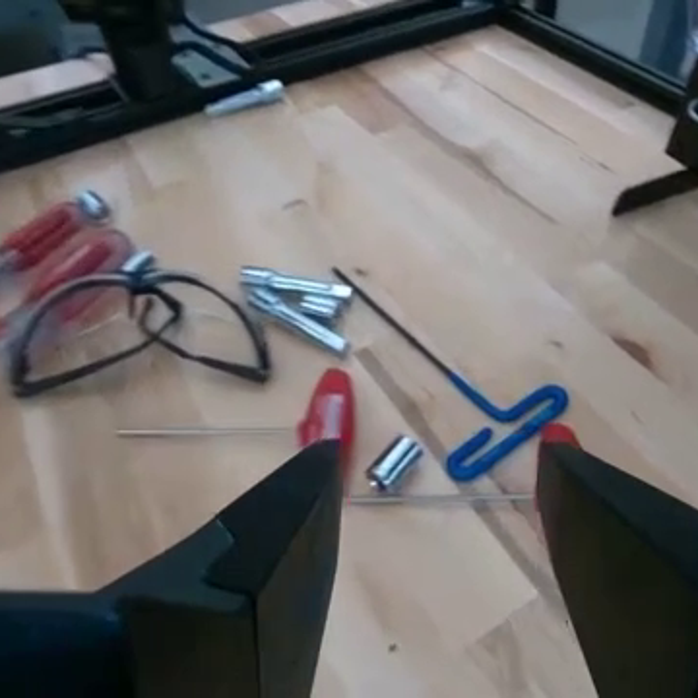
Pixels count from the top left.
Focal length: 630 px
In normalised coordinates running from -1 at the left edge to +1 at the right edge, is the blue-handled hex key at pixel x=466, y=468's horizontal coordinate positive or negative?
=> positive
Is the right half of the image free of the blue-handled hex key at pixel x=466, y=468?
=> no
